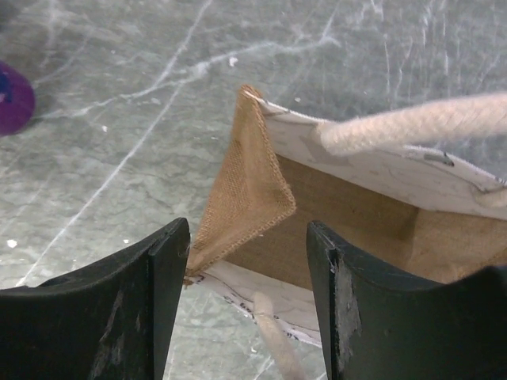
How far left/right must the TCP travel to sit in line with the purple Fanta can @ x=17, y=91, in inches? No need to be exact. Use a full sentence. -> Measured left/right from the fingertips, the purple Fanta can @ x=17, y=91 sits 8 inches left.
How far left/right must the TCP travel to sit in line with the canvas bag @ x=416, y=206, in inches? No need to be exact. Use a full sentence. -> Measured left/right from the fingertips, the canvas bag @ x=416, y=206 sits 6 inches right.
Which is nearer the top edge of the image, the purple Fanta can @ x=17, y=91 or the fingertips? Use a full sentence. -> The purple Fanta can @ x=17, y=91 is closer to the top edge than the fingertips.
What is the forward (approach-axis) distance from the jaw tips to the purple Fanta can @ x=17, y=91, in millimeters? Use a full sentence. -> In the gripper's forward direction, the gap from the tips to the purple Fanta can @ x=17, y=91 measures 140 millimeters.
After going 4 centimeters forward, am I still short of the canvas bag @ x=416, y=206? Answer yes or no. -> Yes.
